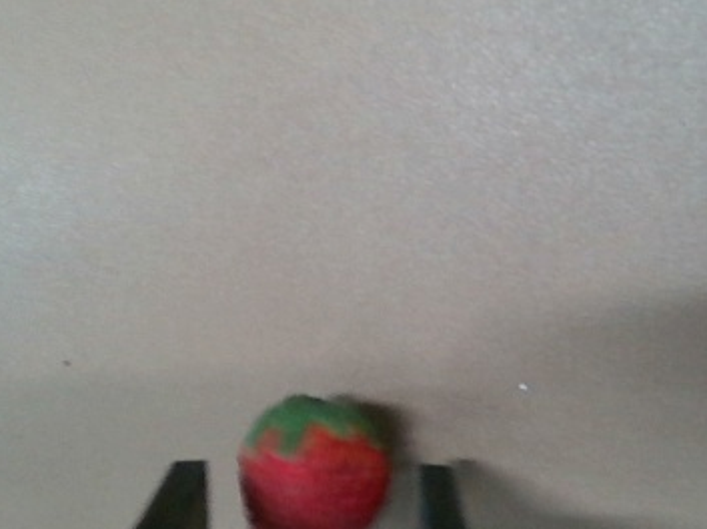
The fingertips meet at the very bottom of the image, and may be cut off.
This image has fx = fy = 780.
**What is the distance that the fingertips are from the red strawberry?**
My estimate: 2.2 centimetres.

